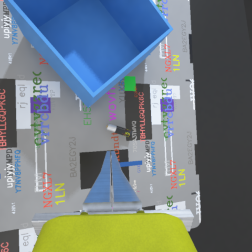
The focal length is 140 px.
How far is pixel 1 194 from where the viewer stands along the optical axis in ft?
0.689

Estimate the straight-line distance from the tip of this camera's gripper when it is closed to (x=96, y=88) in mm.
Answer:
150

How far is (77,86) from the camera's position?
0.657ft

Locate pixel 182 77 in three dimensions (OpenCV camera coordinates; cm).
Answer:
(12.3, -10.9, 33.6)

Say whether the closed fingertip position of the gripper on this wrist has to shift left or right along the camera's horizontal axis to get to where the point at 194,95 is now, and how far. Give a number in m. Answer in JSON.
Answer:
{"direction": "right", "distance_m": 0.172}

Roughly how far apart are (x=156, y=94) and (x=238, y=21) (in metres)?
0.309

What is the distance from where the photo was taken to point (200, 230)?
0.340 meters

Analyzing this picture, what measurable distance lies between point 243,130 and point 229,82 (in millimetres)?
127

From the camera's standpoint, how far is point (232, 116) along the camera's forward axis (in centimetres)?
38.3

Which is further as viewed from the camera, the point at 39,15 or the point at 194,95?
the point at 194,95

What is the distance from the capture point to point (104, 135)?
272mm

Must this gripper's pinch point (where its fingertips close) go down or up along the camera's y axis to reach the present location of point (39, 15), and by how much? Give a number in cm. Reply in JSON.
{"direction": "up", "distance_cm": 21.4}

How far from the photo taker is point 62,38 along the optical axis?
9.76 inches

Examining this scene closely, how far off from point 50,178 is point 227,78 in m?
0.457

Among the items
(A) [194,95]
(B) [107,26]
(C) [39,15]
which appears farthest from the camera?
(A) [194,95]

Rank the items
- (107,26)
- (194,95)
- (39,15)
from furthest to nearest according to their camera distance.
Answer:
(194,95), (107,26), (39,15)

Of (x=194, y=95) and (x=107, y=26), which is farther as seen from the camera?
(x=194, y=95)

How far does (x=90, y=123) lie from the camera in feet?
0.863

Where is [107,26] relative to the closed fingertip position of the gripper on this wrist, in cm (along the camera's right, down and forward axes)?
(-2.0, -22.8, 11.1)

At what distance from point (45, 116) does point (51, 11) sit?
179 mm

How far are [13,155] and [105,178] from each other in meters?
0.200

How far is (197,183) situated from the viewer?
340mm

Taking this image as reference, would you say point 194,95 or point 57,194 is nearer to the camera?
point 57,194

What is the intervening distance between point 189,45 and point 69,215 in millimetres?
397

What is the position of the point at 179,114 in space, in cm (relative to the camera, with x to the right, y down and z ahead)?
(11.6, -2.6, 33.0)

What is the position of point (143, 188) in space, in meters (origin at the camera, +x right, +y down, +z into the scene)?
(0.032, 0.128, 0.295)

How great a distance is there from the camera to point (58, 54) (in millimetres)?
166
